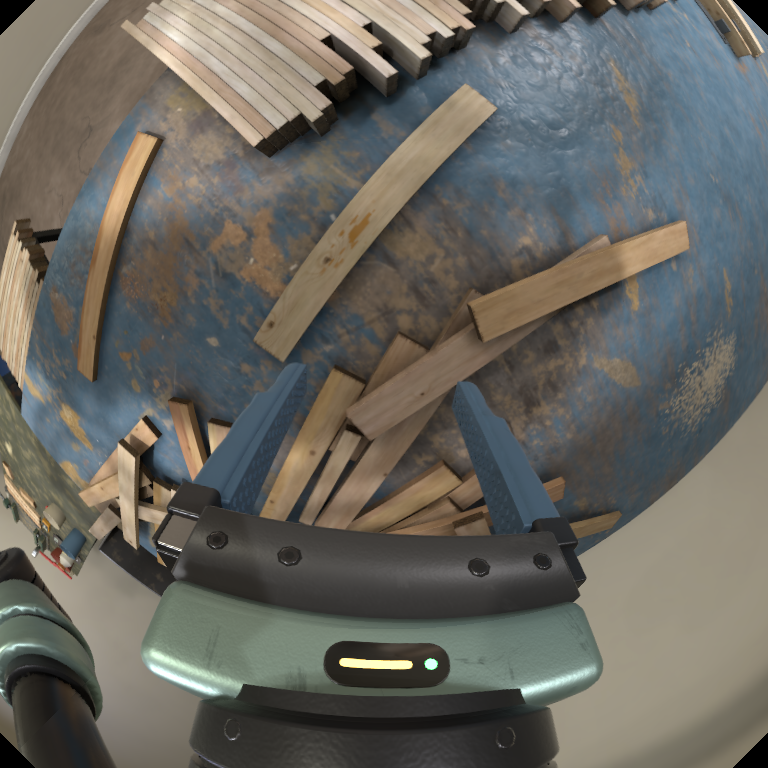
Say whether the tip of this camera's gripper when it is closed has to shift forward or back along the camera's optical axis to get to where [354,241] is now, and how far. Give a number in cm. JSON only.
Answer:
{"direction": "forward", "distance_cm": 17.9}

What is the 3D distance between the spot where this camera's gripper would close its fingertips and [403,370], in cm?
23.9

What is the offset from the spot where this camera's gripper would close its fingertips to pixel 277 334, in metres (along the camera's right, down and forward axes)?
(-0.140, -0.067, 0.228)

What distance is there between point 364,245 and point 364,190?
0.069 meters

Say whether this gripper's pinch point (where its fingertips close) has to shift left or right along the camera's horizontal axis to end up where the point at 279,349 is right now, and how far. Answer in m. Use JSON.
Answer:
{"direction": "left", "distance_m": 0.140}

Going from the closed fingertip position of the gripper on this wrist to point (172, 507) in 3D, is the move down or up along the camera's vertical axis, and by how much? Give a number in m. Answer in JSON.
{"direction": "down", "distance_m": 0.030}

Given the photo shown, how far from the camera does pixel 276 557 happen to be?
5.0 centimetres

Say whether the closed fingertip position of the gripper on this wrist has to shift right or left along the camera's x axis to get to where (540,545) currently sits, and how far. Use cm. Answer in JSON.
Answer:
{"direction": "right", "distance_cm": 3.7}

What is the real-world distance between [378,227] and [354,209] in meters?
0.037

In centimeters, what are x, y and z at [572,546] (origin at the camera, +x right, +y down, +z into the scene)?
(5.2, 4.5, 6.8)

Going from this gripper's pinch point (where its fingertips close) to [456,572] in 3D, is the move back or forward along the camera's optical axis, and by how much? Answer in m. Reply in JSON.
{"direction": "back", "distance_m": 0.117}

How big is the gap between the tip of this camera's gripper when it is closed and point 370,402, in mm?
238

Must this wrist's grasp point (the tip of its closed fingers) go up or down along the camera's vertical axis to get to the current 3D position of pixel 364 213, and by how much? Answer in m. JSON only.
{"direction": "up", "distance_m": 0.203}

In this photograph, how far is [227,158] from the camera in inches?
11.98

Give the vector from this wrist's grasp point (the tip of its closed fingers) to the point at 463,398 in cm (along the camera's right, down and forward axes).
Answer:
(4.1, 0.6, -1.6)

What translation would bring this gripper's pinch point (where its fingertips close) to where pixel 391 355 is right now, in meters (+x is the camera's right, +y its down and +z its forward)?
(0.011, -0.039, 0.241)

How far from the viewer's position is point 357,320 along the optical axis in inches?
15.97

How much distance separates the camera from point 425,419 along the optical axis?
1.455ft

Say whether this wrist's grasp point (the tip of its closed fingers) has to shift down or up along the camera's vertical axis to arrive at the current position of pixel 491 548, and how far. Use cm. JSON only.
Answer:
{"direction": "down", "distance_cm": 3.4}

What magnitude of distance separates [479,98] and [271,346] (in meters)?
0.432
